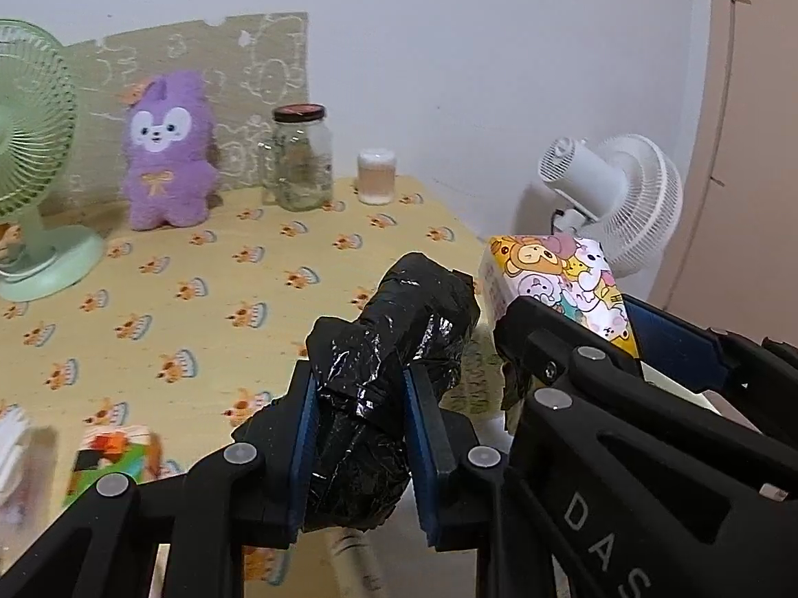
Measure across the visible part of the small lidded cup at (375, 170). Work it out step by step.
Actual span ≈ 7.6 cm
Edges: (374, 204), (377, 151)
Apparent span = √((377 - 374)² + (204 - 151)²) = 53 px
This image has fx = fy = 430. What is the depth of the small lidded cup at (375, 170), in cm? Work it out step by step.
Distance = focal length × actual span / apparent span = 430 × 7.6 / 53 = 61.7 cm
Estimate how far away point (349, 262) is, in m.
0.463
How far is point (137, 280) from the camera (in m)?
0.431
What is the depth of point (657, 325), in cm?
11.4
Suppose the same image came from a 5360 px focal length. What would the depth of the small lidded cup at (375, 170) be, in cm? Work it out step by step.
Distance = focal length × actual span / apparent span = 5360 × 7.6 / 53 = 768.6 cm
